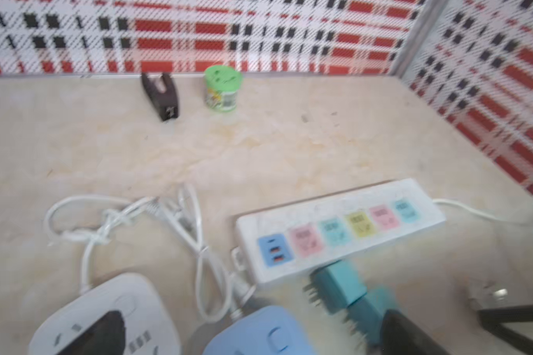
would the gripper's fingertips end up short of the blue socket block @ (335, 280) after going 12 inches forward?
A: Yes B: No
B
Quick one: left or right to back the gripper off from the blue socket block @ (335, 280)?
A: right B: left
B
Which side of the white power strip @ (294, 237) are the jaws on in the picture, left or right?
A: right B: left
B
